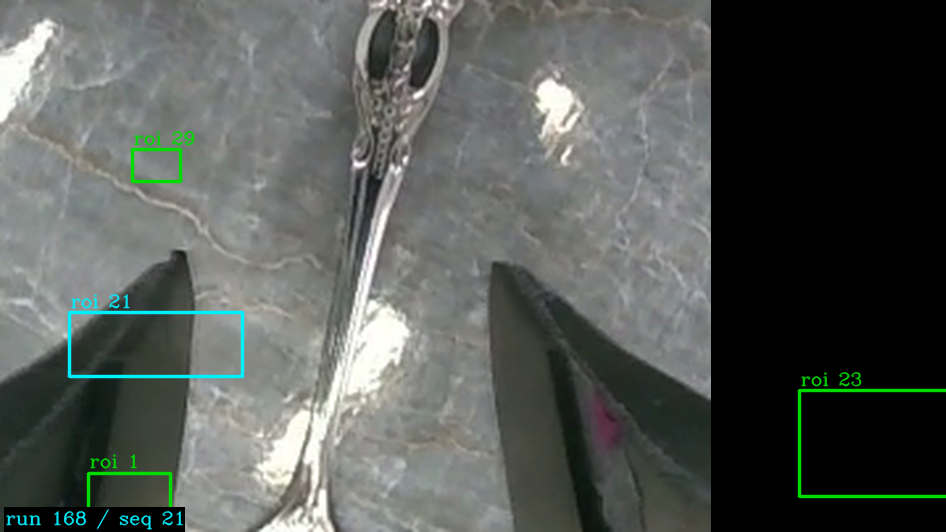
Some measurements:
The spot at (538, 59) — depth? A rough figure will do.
approx. 7 inches
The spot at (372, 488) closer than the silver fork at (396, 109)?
no
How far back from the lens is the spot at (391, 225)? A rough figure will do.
approx. 7 inches
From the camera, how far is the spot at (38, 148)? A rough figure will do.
approx. 7 inches
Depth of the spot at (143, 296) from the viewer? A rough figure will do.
approx. 5 inches
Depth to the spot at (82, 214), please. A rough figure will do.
approx. 7 inches
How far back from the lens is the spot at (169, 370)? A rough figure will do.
approx. 5 inches
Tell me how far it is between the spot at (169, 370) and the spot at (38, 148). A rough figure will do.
approx. 3 inches
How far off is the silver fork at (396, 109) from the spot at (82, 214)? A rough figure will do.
approx. 2 inches
